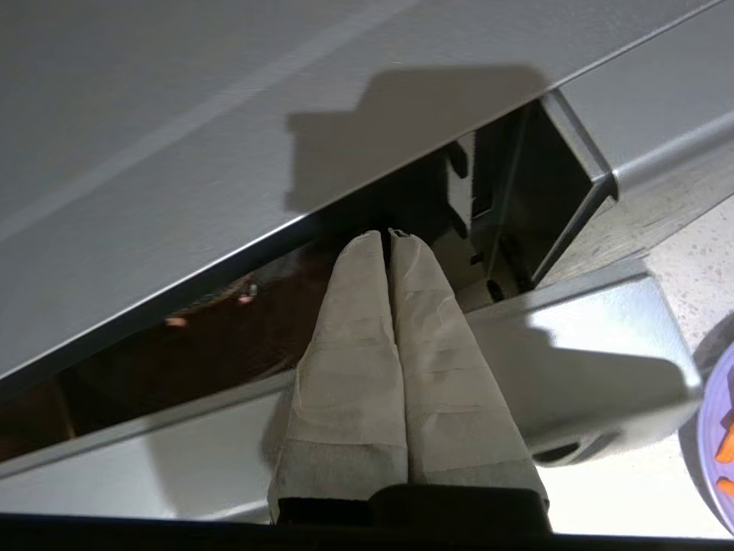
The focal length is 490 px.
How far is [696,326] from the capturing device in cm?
35.2

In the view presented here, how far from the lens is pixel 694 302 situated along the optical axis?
354 millimetres

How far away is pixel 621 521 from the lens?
33.9cm

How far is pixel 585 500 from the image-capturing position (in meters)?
0.346

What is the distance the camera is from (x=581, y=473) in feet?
1.146
